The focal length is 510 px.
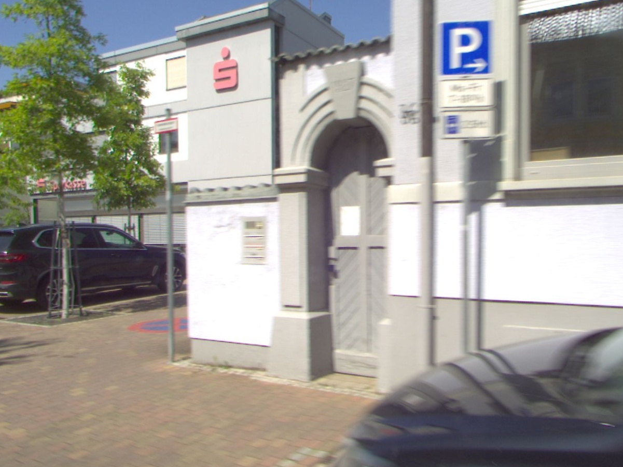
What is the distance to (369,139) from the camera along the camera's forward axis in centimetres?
532

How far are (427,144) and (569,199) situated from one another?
1232mm

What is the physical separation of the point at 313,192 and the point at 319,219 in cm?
30

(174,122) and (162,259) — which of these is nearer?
(174,122)

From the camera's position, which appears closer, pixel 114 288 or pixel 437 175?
pixel 437 175

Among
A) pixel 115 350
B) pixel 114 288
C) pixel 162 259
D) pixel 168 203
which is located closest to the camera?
pixel 115 350

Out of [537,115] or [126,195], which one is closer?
[537,115]

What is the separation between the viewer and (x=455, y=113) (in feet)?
12.9

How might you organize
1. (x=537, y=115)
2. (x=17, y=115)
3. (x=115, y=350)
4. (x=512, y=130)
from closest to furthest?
(x=512, y=130), (x=537, y=115), (x=115, y=350), (x=17, y=115)

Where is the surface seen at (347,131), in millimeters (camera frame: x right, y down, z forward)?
(402, -1048, 5478)

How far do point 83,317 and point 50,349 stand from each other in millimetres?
2689

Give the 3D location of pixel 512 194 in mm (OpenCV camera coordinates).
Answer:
(1655, -312, 4031)

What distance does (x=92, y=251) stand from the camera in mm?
12019

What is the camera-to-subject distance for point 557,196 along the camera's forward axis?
12.6 ft

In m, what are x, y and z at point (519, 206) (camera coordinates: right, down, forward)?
(1.72, -0.22, 4.04)

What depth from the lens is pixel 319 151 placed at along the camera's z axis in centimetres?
546

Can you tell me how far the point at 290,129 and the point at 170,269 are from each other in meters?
9.25

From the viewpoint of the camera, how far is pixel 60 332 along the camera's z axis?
825 centimetres

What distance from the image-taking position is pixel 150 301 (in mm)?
11823

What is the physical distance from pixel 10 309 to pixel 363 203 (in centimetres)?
895

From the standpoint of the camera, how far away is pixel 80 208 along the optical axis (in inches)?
1021

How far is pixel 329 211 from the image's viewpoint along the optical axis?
5.59m

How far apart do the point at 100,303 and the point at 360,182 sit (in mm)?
8466
